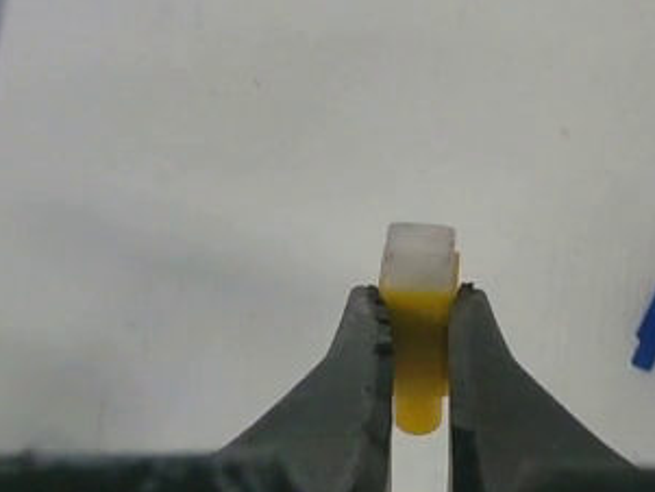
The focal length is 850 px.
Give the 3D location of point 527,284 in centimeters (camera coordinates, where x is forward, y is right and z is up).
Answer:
(35.4, 8.5, -1.6)

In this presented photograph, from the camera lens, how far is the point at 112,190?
0.554 meters

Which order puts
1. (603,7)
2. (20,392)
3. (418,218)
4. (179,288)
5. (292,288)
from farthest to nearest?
(20,392), (179,288), (292,288), (418,218), (603,7)

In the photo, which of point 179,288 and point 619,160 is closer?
point 619,160

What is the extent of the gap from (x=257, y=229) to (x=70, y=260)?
170 mm

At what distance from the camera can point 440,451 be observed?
0.375 meters

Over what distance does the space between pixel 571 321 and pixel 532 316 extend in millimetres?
18

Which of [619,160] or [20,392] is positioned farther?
[20,392]

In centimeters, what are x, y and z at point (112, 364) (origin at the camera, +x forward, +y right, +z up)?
(53.4, -12.8, -7.1)

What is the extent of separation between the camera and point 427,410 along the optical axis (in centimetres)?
14.9

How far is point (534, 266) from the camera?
353mm

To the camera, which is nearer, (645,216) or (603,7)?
(645,216)

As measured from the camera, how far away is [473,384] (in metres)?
0.099

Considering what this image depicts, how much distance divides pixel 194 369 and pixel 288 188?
11.6 cm

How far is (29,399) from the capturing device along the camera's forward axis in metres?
0.587

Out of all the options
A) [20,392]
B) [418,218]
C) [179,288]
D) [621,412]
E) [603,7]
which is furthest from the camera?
[20,392]

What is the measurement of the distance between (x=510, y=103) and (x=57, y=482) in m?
0.352

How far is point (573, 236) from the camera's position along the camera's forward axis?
342 millimetres

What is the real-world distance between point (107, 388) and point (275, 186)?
174mm

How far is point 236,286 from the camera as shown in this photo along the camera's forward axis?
1.542ft

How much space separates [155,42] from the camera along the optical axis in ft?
1.777

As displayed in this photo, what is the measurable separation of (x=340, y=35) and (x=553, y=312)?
0.189 m

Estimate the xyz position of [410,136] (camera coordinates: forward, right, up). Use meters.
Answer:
(0.403, 0.040, 0.053)
